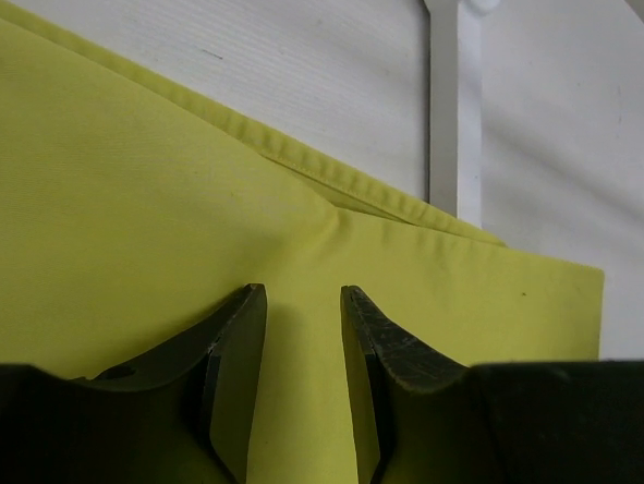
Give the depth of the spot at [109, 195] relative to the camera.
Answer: 136 mm
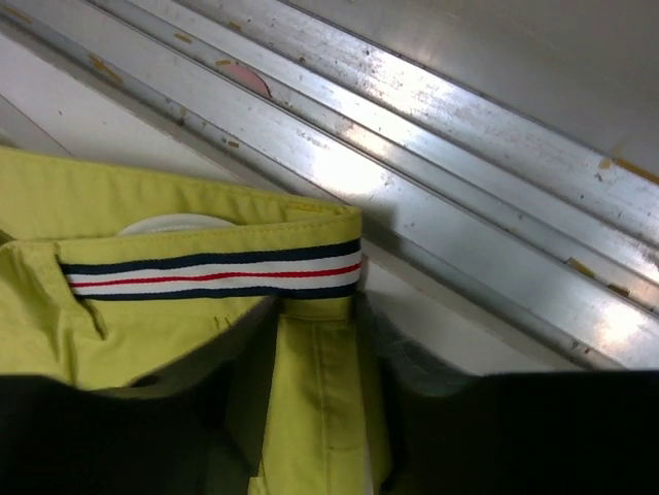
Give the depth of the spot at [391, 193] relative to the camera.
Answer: 153 mm
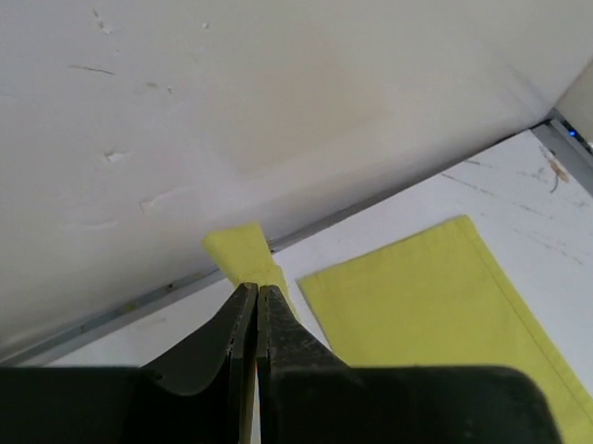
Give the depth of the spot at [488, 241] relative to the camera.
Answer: 444 mm
